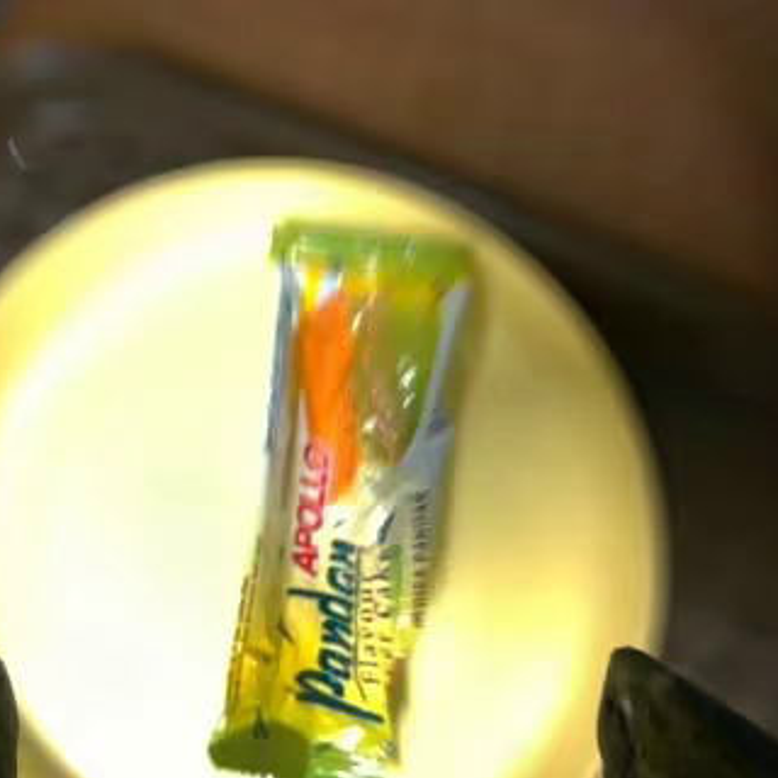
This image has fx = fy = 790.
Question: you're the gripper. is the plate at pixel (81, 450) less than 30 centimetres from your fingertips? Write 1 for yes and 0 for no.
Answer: 1

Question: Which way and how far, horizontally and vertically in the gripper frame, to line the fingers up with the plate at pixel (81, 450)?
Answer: left 5.7 centimetres and down 2.1 centimetres

